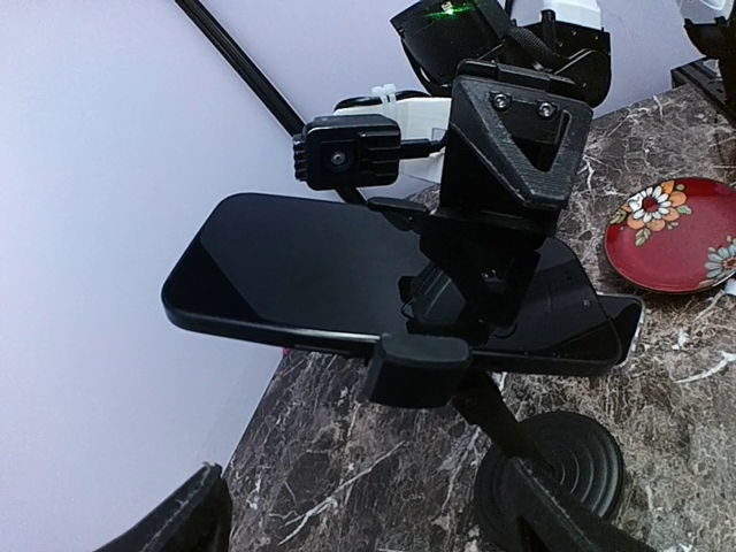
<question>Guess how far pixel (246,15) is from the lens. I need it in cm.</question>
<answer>67.2 cm</answer>
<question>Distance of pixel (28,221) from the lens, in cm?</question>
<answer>38.6 cm</answer>
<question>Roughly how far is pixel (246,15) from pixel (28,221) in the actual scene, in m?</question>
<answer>0.585 m</answer>
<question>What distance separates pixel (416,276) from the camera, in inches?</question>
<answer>4.8 in</answer>
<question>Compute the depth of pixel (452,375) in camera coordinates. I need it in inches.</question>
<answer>3.8 in</answer>
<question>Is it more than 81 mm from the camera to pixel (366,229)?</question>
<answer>yes</answer>
